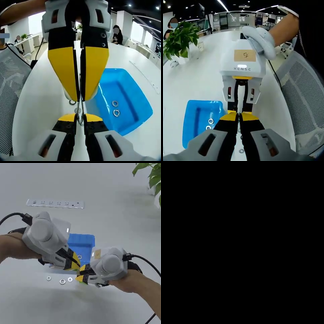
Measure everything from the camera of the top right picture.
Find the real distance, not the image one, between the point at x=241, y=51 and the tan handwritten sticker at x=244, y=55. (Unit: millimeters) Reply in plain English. Looks like 7 millimeters.
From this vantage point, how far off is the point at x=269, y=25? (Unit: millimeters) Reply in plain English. Its depth is about 3674 millimeters.
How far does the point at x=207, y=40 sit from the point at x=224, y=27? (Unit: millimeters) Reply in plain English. ~5162 millimeters
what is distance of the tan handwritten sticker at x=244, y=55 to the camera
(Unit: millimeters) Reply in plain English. About 78 millimeters.
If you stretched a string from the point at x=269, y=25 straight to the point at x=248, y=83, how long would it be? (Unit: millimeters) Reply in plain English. I'd say 5604 millimeters.
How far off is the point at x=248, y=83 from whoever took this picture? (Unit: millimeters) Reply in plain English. Estimated at 146 millimeters.
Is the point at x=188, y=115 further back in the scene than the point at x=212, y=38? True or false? False.
